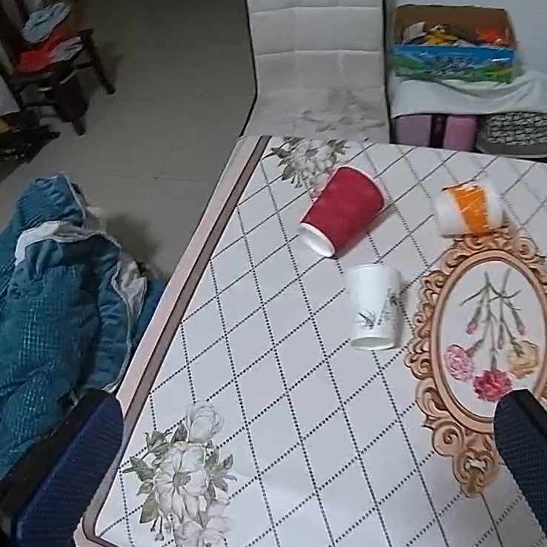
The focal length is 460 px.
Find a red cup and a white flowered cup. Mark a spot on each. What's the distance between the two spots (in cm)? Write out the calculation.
Red cup: at (344, 210), depth ≈ 60.4 cm
White flowered cup: at (375, 308), depth ≈ 51.6 cm
Gap in the image plane ≈ 12.6 cm
Depth gap = 60.4 - 51.6 = 8.8 cm
Total distance = √(gap in the image plane² + depth gap²) = √(12.6² + 8.8²) = 15.4 cm
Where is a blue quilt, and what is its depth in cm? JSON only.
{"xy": [7, 334], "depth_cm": 86.4}
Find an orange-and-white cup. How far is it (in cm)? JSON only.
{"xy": [468, 210], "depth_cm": 57.8}
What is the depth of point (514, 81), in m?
1.10
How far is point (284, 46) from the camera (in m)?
1.25
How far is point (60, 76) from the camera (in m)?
1.91
